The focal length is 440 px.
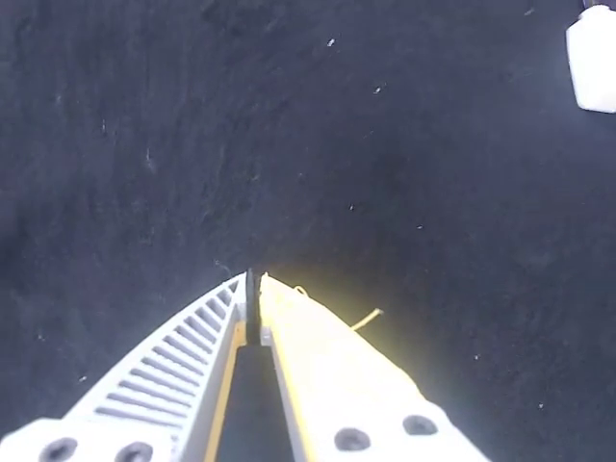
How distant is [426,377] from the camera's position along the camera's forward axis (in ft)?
0.579

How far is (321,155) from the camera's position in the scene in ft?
0.618

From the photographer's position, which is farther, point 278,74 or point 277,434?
point 278,74

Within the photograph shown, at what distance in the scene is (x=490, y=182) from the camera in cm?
21.0

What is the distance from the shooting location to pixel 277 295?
11.4cm

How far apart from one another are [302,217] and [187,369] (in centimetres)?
9.8

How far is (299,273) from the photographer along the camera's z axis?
0.173m

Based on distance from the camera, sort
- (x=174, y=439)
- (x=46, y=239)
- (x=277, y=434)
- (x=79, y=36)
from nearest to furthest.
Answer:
(x=174, y=439) → (x=277, y=434) → (x=46, y=239) → (x=79, y=36)

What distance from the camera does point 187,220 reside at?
0.165 meters

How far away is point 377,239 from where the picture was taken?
0.610 feet

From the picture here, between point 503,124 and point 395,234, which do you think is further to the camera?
point 503,124

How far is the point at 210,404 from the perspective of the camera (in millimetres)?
86

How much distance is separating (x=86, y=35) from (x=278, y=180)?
0.309 feet

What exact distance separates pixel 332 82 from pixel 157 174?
3.51 inches

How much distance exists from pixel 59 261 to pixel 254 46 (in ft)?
0.386

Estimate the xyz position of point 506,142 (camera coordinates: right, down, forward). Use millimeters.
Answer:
(105, -41, 219)

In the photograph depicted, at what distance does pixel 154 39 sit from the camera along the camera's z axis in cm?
18.0

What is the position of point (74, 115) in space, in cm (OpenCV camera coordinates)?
(-8.3, -4.1, 16.4)

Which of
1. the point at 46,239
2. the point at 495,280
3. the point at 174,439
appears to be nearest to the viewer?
the point at 174,439

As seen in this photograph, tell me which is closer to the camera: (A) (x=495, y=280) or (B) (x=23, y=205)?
(B) (x=23, y=205)

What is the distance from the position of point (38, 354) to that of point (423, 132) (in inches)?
7.03

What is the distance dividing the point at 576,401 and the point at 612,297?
56mm

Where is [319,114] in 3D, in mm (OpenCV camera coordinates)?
(10, -49, 193)
